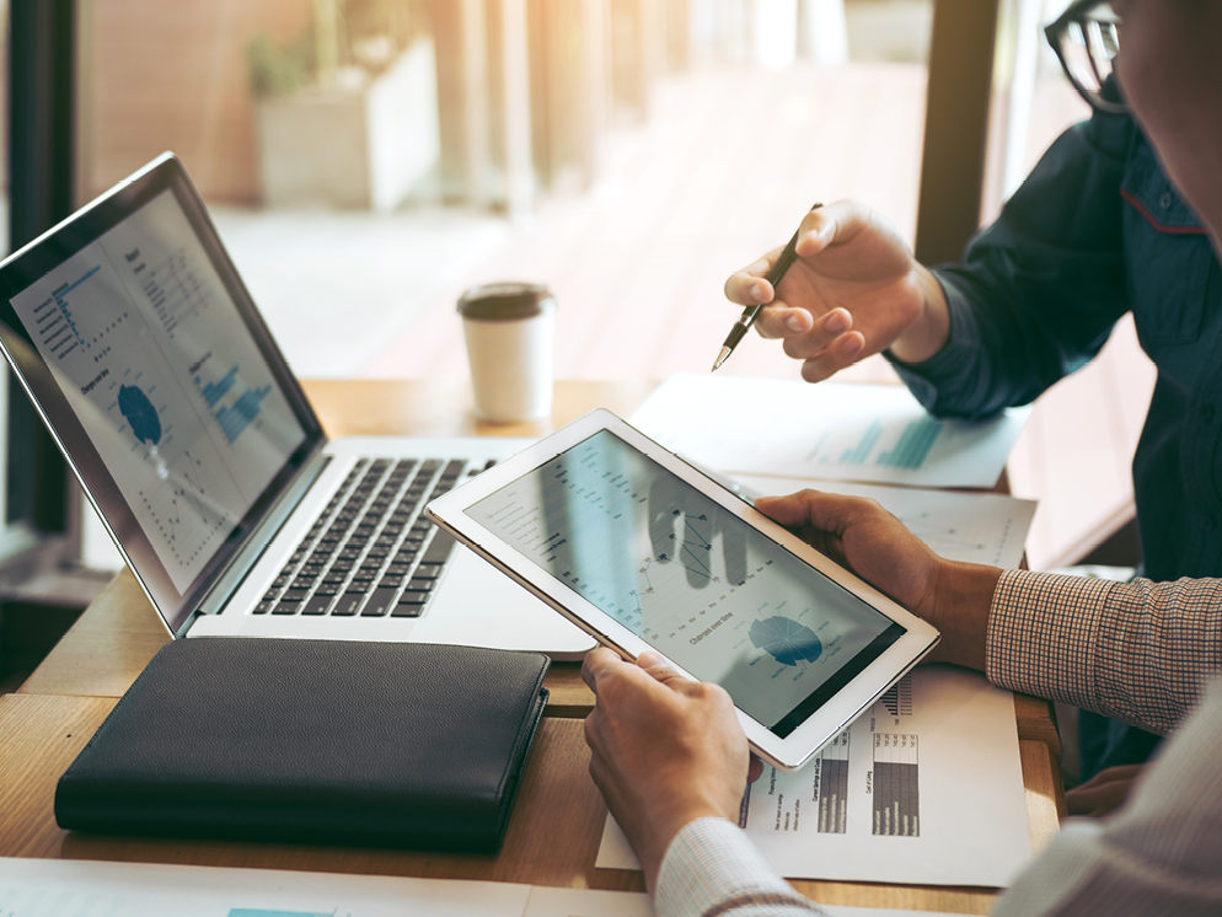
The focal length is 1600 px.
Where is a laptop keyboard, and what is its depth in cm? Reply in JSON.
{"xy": [370, 545], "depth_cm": 92.9}
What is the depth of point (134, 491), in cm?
85.0
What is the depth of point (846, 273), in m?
1.038
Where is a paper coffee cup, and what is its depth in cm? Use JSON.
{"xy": [509, 349], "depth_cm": 109.3}
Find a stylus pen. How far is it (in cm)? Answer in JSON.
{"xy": [755, 310], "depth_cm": 97.0}
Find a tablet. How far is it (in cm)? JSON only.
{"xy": [690, 580], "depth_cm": 81.0}
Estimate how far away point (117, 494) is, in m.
0.835
